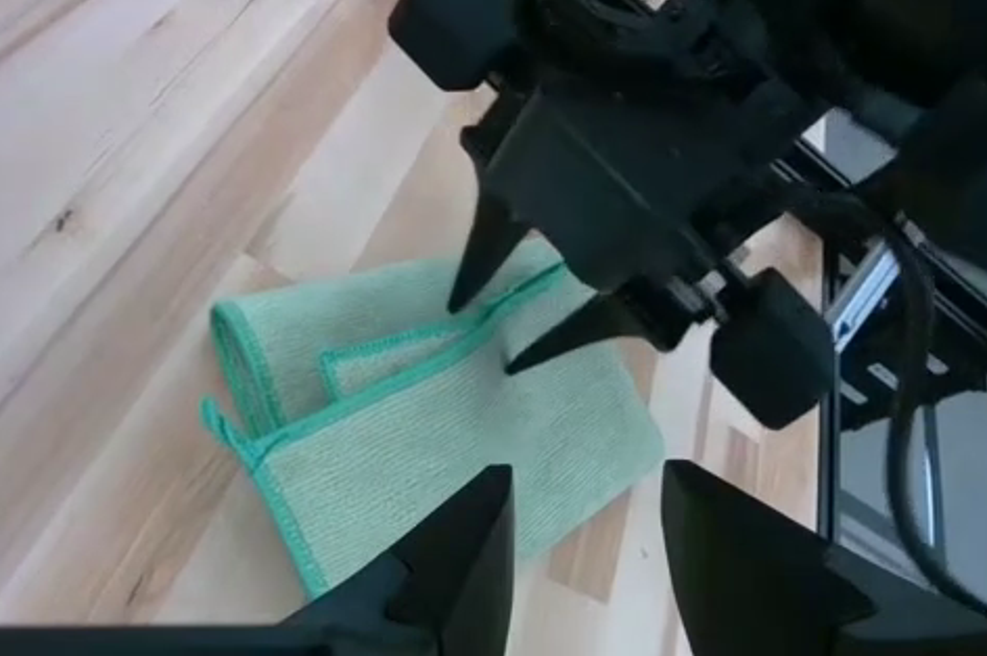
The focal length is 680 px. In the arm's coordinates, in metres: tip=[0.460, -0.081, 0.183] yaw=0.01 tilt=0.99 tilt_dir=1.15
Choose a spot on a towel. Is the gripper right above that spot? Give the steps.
Towel: pixel (379, 402)
Spot straight below the gripper: (282, 636)
Offset right in the picture: about 0.018 m
Offset up in the picture: about 0.090 m
Picture right, in the arm's axes = (cos(yaw), sin(yaw)) = (cos(0.01), sin(0.01)) = (1.000, 0.010)
Picture up, in the arm's axes = (-sin(yaw), cos(yaw)) = (-0.010, 1.000)
Move = offset right * picture right + offset up * picture up = 0.018 * (1.000, 0.010) + 0.090 * (-0.010, 1.000) = (0.017, 0.090) m
New position = tip + move = (0.460, -0.081) + (0.017, 0.090) = (0.477, 0.009) m
Distance to move = sqrt(0.017^2 + 0.090^2) = 0.092 m
Lined up (within 0.02 m)? 0.092 >= 0.02, so no
